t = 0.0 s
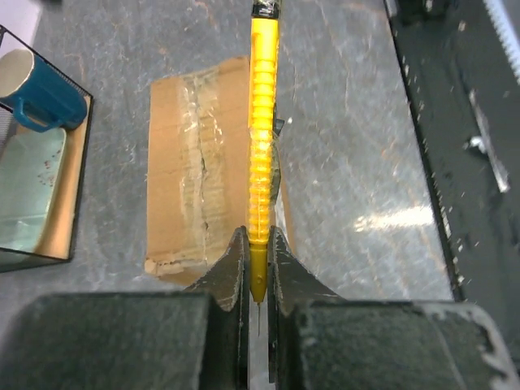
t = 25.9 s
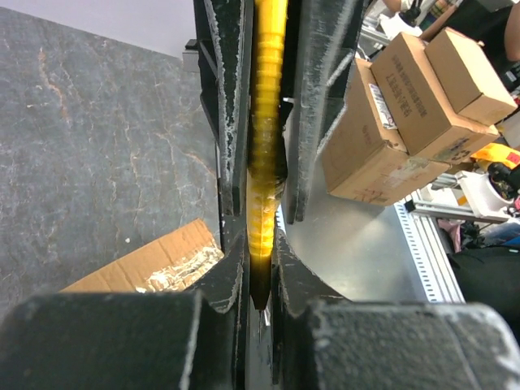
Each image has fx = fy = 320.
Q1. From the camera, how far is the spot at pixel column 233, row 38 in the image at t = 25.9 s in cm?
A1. 8.8 centimetres.

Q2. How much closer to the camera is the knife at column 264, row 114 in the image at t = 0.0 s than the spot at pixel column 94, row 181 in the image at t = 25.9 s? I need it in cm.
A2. 40.0 centimetres.

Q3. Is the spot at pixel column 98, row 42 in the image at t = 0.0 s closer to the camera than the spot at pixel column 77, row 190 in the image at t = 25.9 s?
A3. No.

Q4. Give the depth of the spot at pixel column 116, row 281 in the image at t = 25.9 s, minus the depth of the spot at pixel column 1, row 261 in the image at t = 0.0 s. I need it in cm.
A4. -9.3 centimetres.

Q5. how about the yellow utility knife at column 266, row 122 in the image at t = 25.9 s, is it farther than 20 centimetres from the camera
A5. No.

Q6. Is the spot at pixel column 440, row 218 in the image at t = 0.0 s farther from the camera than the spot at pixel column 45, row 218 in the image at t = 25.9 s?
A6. No.

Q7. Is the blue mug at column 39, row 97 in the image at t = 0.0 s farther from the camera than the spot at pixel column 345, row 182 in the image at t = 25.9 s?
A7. No.

